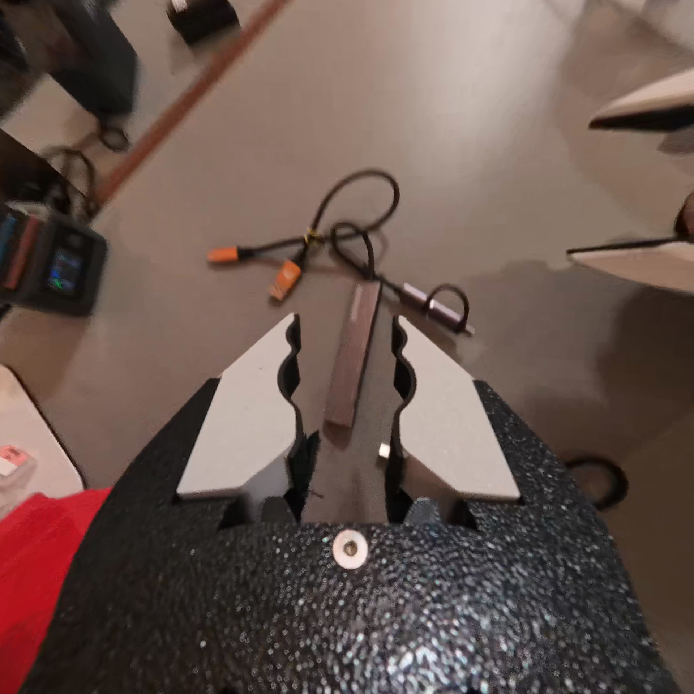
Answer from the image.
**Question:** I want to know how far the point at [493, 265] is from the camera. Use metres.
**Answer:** From where the picture was taken, the point at [493, 265] is about 0.217 metres away.

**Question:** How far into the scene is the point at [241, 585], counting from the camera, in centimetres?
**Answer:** The range from the camera to the point at [241, 585] is 4.5 centimetres.

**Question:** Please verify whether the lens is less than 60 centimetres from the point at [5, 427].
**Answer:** yes

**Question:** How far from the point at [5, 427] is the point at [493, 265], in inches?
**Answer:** The direct distance between the point at [493, 265] and the point at [5, 427] works out to 16.3 inches.

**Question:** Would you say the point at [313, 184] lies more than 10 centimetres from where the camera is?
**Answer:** yes

